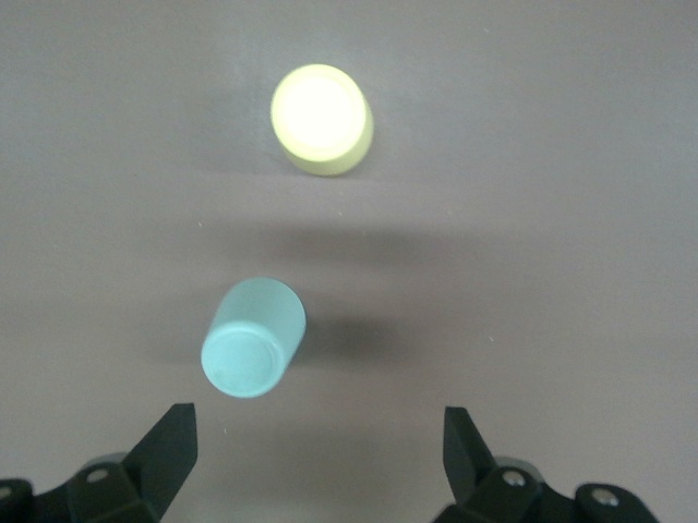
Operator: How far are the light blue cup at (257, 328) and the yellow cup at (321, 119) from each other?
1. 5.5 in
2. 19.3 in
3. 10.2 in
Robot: 1
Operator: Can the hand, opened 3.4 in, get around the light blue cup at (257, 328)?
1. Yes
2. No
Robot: 1
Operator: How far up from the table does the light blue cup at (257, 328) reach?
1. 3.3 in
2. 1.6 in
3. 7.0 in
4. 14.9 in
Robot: 1
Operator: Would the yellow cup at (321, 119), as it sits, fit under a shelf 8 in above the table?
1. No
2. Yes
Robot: 2
